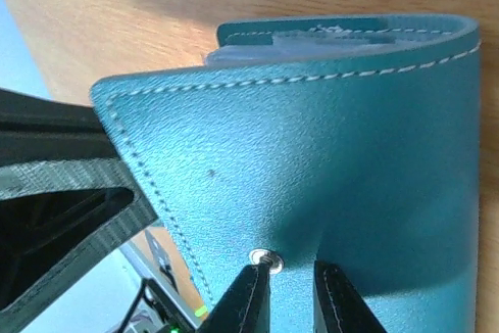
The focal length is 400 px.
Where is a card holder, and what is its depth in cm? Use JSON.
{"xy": [334, 154], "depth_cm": 7.4}
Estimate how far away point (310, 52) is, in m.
0.083
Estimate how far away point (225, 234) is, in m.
0.093
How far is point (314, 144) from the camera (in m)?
0.074
